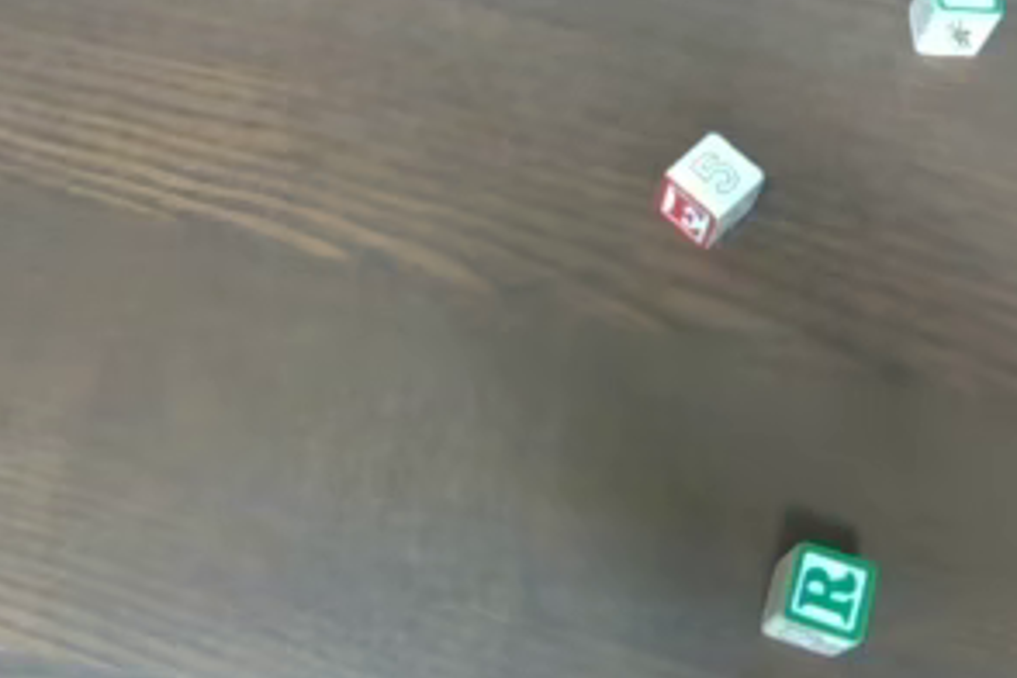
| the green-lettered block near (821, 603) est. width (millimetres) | 34 |
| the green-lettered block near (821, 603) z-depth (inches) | 16 |
